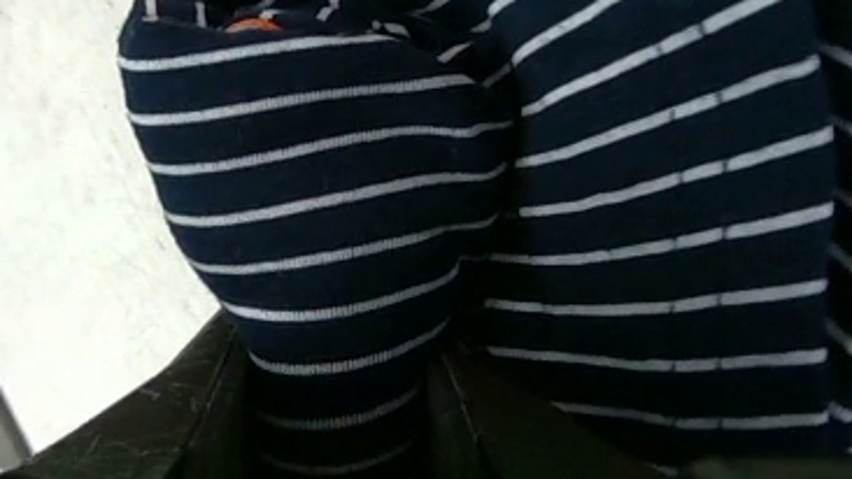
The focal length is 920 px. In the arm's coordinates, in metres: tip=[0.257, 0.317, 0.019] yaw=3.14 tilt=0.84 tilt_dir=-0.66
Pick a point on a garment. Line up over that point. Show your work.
Garment: pixel (678, 91)
Where the gripper would land: (387, 269)
Gap right in the image: about 0.055 m
Gap up in the image: about 0.048 m
Image right, in the arm's axes = (cos(yaw), sin(yaw)) = (cos(3.14), sin(3.14)) = (-1.000, 0.002)
Image up, in the arm's axes = (-sin(yaw), cos(yaw)) = (-0.002, -1.000)
Move = gap right * image right + gap up * image up = 0.055 * (-1.000, 0.002) + 0.048 * (-0.002, -1.000) = (-0.055, -0.048) m
Goal = tip + move = (0.257, 0.317) + (-0.055, -0.048) = (0.202, 0.269) m
Length of the move = sqrt((-0.055)^2 + (-0.048)^2) = 0.073 m
Lined up already (within 0.02 m)? 0.073 >= 0.02, so no
